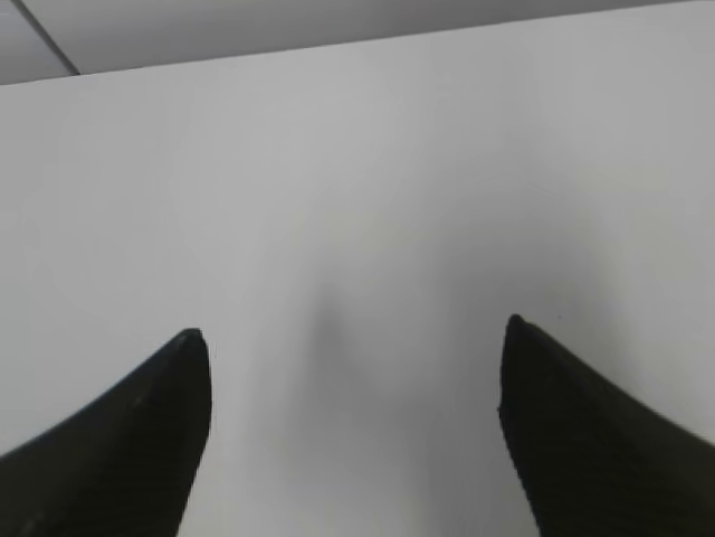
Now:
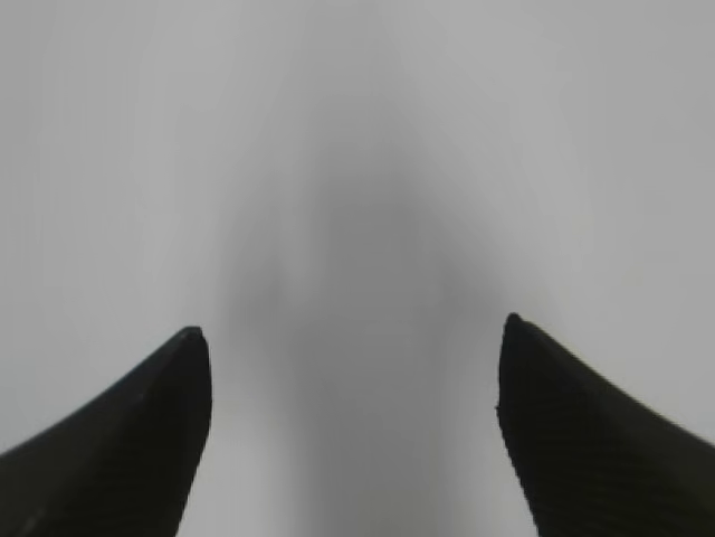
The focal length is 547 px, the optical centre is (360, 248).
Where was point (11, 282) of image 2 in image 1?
out of view
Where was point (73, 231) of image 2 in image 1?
hidden
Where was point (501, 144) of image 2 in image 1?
hidden
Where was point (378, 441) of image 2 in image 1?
out of view
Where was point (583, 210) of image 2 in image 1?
hidden
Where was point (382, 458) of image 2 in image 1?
out of view
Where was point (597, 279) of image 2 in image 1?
out of view
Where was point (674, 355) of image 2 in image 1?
out of view
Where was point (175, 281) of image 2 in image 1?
hidden
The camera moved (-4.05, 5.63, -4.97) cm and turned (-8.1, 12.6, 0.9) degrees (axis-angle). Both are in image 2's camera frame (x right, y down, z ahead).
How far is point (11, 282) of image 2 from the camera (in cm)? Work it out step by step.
Match in image 1: out of view, so can't triangulate
Estimated depth ~ 23.0 cm
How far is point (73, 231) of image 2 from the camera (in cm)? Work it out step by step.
Match in image 1: hidden, so can't triangulate
Estimated depth ~ 23.8 cm
